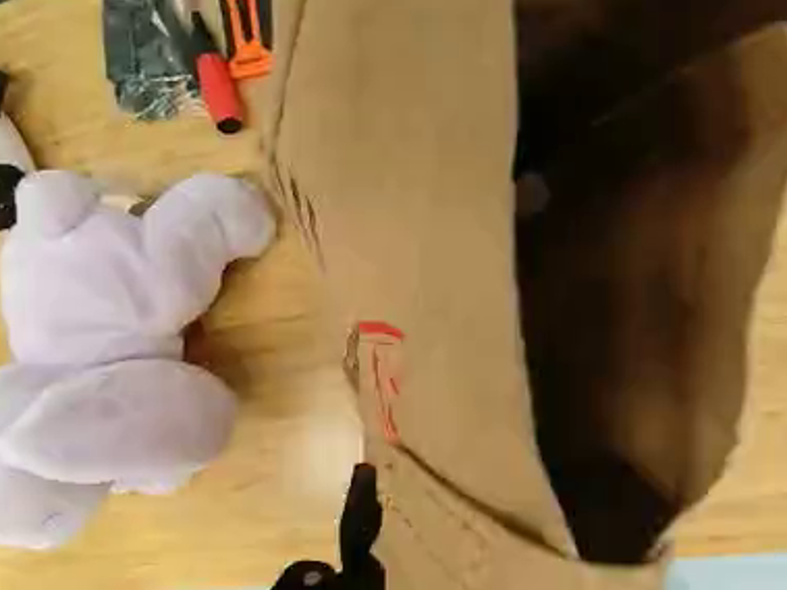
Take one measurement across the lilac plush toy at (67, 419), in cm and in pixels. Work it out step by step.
Actual size ≈ 24.5 cm
Opposite edges: (41, 546), (113, 205)
Apparent size = sqrt((113 - 41)^2 + (546 - 205)^2) = 349 px
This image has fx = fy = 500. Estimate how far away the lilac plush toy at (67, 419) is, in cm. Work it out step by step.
Depth = focal length * actual size / apparent size = 500 * 24.5 / 349 = 35.1 cm
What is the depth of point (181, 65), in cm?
43.3
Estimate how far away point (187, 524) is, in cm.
48.1
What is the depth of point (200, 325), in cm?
46.3
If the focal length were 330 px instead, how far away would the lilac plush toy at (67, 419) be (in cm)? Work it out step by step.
Depth = focal length * actual size / apparent size = 330 * 24.5 / 349 = 23.2 cm
